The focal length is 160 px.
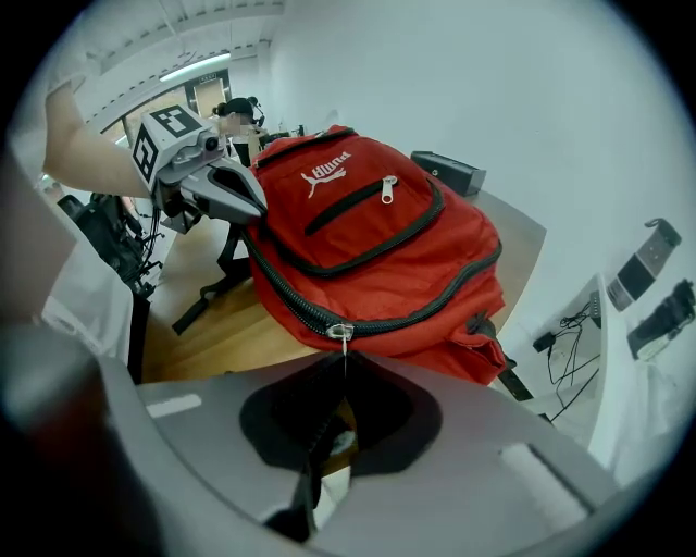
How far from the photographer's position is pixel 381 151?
205 mm

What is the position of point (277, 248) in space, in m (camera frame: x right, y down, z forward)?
(-0.092, -0.035, 0.200)

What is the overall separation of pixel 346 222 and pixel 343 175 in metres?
0.070

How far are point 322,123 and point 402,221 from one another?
168.6 cm

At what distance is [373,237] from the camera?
19.4cm

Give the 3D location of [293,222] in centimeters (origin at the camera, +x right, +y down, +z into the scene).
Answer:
(-7.7, -7.2, 21.2)

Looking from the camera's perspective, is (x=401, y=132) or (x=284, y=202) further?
(x=401, y=132)

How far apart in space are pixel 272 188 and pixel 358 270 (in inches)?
6.95

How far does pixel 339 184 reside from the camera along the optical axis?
0.203 metres

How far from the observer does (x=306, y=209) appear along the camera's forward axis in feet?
0.686

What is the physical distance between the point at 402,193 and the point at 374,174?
46mm

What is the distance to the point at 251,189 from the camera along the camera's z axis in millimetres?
172

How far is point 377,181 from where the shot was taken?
0.199 meters

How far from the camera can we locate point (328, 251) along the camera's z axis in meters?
0.202

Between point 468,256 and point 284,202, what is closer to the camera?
point 468,256

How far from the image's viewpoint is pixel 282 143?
243 mm

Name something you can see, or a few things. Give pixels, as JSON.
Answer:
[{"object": "main zipper", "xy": [342, 333]}]

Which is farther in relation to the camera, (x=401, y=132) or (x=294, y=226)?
(x=401, y=132)
